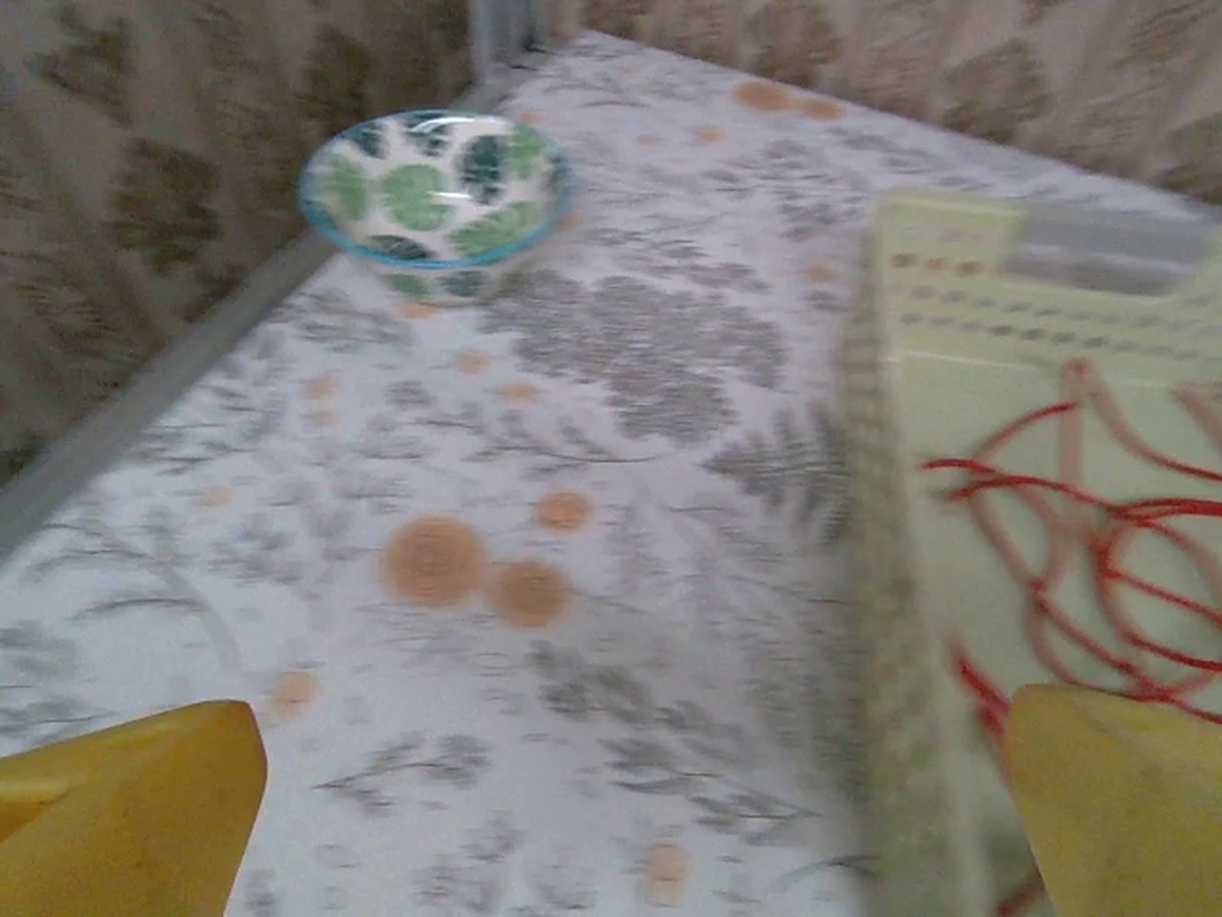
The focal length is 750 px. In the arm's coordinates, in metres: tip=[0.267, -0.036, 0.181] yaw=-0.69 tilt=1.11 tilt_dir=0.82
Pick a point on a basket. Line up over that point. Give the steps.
Basket: pixel (965, 323)
Spot straight below the gripper: (572, 902)
Error right in the image ~ 0.175 m
Error up in the image ~ 0.233 m
Image right, in the arm's axes = (cos(yaw), sin(yaw)) = (cos(-0.69), sin(-0.69)) = (0.771, -0.637)
Image up, in the arm's axes = (-sin(yaw), cos(yaw)) = (0.637, 0.771)
Move = error right * image right + error up * image up = 0.175 * (0.771, -0.637) + 0.233 * (0.637, 0.771) = (0.283, 0.068) m
Goal = tip + move = (0.267, -0.036) + (0.283, 0.068) = (0.550, 0.032) m
Length of the move = sqrt(0.283**2 + 0.068**2) = 0.291 m
Already lined up (within 0.02 m)? 0.291 >= 0.02, so no
